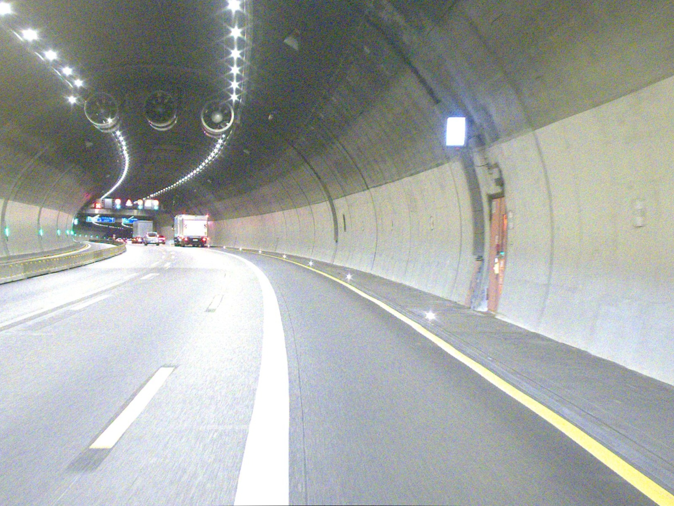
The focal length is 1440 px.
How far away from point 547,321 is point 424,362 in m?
4.55

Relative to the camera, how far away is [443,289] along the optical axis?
35.0 m

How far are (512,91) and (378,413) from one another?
10.6 m

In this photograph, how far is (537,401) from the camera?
13627 mm

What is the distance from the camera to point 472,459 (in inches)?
394

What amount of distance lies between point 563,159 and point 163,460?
11.9m

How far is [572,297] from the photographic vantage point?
20.3 m

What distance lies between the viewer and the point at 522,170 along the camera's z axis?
2409 cm

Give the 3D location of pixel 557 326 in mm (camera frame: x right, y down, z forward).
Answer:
(3180, 1052, 20863)

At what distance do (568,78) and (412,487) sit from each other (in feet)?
33.8

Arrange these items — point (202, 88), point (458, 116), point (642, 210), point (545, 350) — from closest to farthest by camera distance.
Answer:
point (642, 210), point (545, 350), point (458, 116), point (202, 88)

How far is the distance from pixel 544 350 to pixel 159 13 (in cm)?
2673

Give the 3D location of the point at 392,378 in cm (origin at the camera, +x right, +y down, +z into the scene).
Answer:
(60, 135, 1563)

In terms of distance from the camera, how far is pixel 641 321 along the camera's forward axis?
16.2 metres

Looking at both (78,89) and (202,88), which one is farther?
(202,88)

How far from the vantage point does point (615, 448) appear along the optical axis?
10.3 metres

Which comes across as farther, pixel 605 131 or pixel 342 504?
pixel 605 131

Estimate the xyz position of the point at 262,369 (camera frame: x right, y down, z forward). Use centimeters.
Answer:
(-85, 132, 1643)

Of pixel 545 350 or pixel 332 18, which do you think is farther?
pixel 332 18

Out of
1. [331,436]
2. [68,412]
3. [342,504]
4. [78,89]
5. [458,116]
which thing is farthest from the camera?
[78,89]

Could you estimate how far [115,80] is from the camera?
61.1 meters

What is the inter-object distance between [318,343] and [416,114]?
14120 millimetres

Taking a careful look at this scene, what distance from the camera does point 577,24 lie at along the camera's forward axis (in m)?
16.4
